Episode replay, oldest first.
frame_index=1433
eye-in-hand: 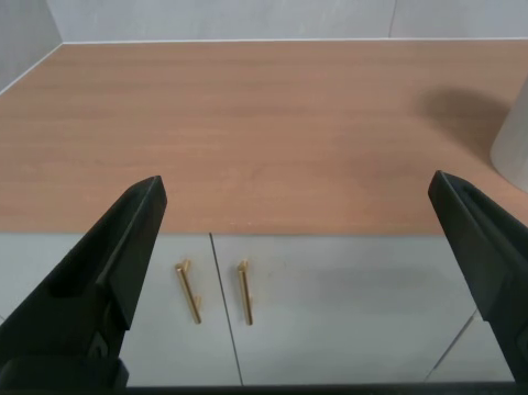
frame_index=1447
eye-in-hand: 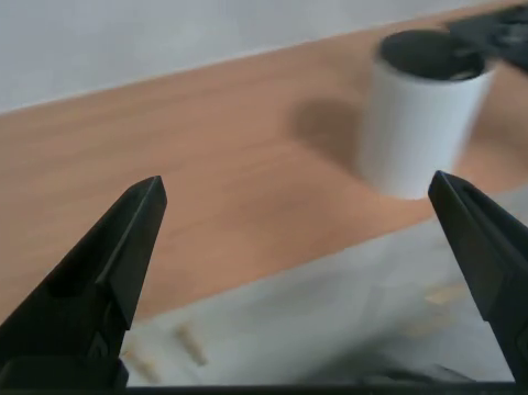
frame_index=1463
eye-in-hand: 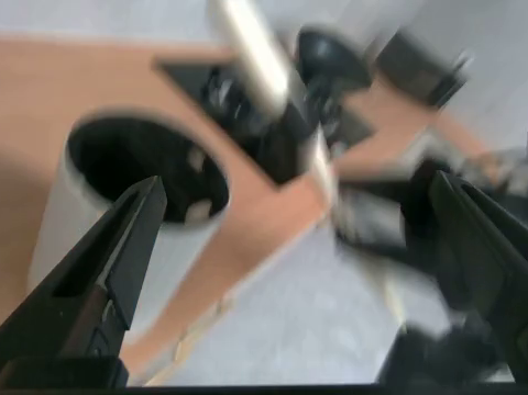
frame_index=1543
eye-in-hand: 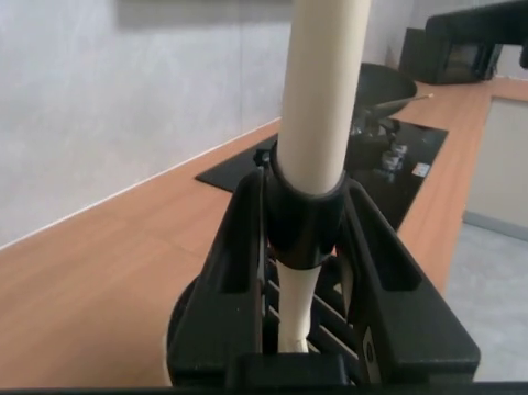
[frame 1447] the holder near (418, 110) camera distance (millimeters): 414
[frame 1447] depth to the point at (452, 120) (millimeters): 419
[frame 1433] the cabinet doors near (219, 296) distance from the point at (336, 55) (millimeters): 568
